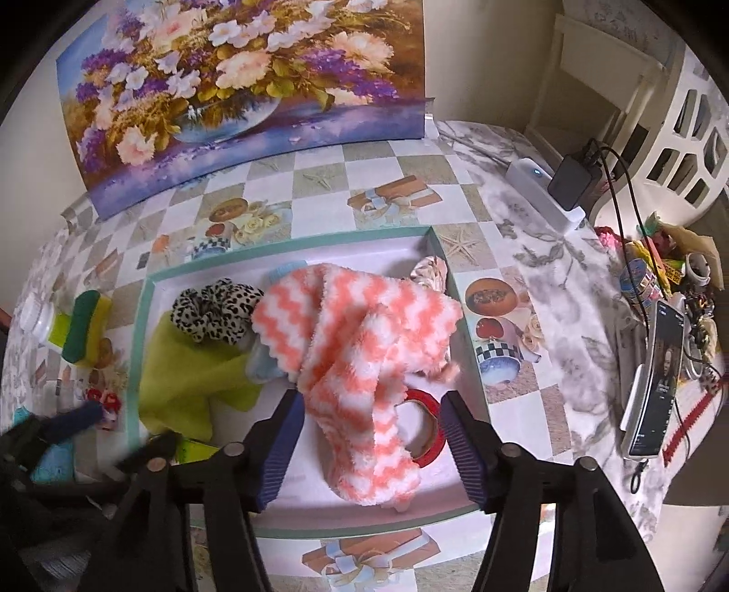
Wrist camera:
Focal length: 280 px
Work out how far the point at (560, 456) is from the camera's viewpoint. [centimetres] 17.8
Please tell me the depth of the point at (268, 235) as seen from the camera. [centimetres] 27.1
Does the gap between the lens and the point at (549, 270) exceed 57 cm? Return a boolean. False
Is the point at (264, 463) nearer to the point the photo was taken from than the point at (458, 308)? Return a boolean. True
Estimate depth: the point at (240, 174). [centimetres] 32.1
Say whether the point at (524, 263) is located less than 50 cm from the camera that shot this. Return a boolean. True
